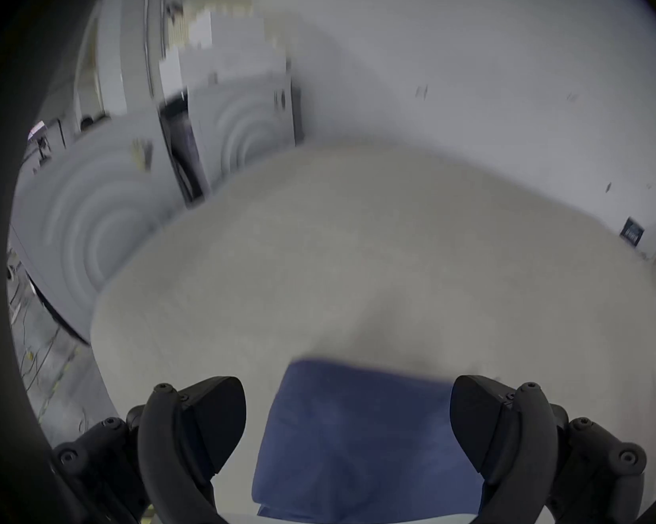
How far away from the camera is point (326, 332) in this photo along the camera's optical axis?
0.933ft

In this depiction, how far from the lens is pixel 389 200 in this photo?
0.50 metres

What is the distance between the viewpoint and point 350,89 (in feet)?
2.87

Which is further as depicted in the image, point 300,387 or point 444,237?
point 444,237

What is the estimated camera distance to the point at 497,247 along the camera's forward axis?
1.223ft

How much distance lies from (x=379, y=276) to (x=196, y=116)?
773 millimetres

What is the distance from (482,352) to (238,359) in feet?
1.07

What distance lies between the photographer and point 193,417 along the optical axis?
5.6cm

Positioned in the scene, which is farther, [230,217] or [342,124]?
[342,124]

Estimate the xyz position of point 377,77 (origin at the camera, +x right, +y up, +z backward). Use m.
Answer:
(0.196, 0.838, -0.775)

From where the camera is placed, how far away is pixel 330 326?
0.29 meters

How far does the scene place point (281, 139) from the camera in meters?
1.00

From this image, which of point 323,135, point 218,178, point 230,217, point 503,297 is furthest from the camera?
point 323,135

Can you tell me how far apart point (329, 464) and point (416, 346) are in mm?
175

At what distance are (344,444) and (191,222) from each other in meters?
0.58

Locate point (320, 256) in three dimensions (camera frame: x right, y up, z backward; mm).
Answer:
(-13, 10, -383)

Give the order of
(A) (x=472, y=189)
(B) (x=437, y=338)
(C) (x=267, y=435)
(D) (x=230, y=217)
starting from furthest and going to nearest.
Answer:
1. (A) (x=472, y=189)
2. (D) (x=230, y=217)
3. (B) (x=437, y=338)
4. (C) (x=267, y=435)

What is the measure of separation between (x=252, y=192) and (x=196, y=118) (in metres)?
0.38

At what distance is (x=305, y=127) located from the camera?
113.1 cm

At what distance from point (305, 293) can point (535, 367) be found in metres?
0.37

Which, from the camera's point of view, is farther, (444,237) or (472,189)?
(472,189)

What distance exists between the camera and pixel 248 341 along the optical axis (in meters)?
0.28

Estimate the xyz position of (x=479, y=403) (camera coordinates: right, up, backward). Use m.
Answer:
(0.060, -0.057, -0.064)
